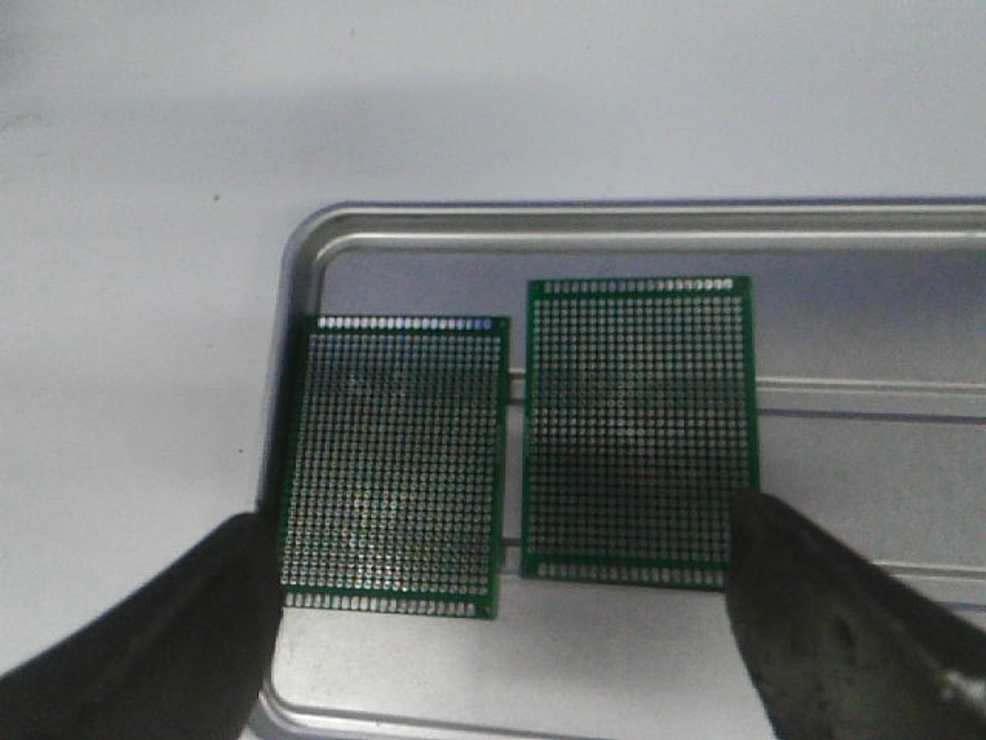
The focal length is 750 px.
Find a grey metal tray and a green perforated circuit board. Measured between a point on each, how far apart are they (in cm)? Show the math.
Grey metal tray: pixel (868, 289), depth ≈ 20.0 cm
Green perforated circuit board: pixel (641, 393), depth ≈ 20.1 cm
Difference across the image ≈ 6.5 cm
Depth difference = 20.1 - 20.0 = 0.1 cm
Straight-line distance = √(difference across the image² + depth difference²) = √(6.5² + 0.1²) = 6.5 cm
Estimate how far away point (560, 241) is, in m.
0.215
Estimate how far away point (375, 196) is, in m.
0.229
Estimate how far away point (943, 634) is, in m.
0.076
